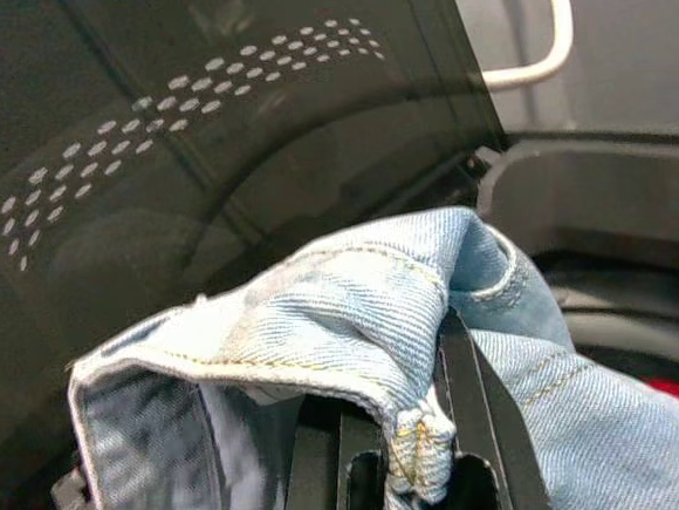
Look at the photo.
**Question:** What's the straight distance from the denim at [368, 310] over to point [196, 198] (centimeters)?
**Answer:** approx 24.0 cm

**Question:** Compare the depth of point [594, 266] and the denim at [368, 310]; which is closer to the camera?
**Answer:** Closer: the denim at [368, 310]

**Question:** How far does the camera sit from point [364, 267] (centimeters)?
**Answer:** 8.4 cm.

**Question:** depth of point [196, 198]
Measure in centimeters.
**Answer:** Close to 29.3 cm.

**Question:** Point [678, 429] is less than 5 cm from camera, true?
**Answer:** no

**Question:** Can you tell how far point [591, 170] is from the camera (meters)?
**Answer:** That's 0.347 m.

